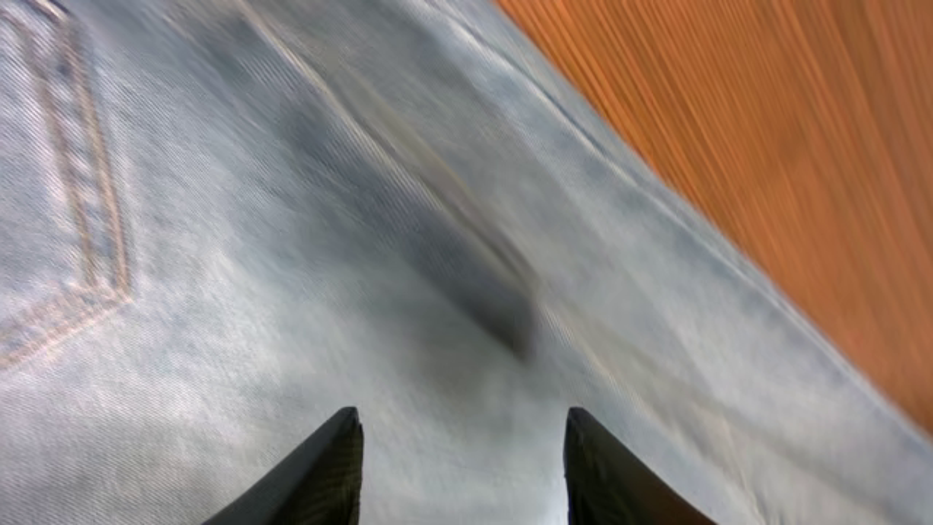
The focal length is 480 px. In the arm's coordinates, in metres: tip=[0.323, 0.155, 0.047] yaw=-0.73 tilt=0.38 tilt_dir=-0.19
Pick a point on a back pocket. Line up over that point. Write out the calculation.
Back pocket: at (63, 255)
Spot straight below the gripper: (400, 319)
Gap right in the picture ≈ -0.086 m
Gap up in the picture ≈ 0.027 m
Picture right, in the arm's axes = (cos(yaw), sin(yaw)) = (cos(-0.73), sin(-0.73)) = (0.745, -0.667)
Picture up, in the arm's axes = (-sin(yaw), cos(yaw)) = (0.667, 0.745)
Move = gap right × picture right + gap up × picture up = -0.086 × (0.745, -0.667) + 0.027 × (0.667, 0.745) = (-0.046, 0.077) m
Goal = tip + move = (0.323, 0.155) + (-0.046, 0.077) = (0.277, 0.232) m
Distance to move = √((-0.046)² + 0.077²) = 0.090 m
Lined up to begin with (within 0.02 m)? 0.090 ≥ 0.02, so no
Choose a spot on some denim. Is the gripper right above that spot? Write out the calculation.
Denim: at (336, 218)
Spot straight below the gripper: (400, 319)
Gap right in the picture ≈ -0.019 m
Gap up in the picture ≈ 0.034 m
Picture right, in the arm's axes = (cos(yaw), sin(yaw)) = (cos(-0.73), sin(-0.73)) = (0.745, -0.667)
Picture up, in the arm's axes = (-sin(yaw), cos(yaw)) = (0.667, 0.745)
Move = gap right × picture right + gap up × picture up = -0.019 × (0.745, -0.667) + 0.034 × (0.667, 0.745) = (0.009, 0.038) m
Goal = tip + move = (0.323, 0.155) + (0.009, 0.038) = (0.332, 0.193) m
Distance to move = √(0.009² + 0.038²) = 0.039 m
Lined up (within 0.02 m)? 0.039 ≥ 0.02, so no
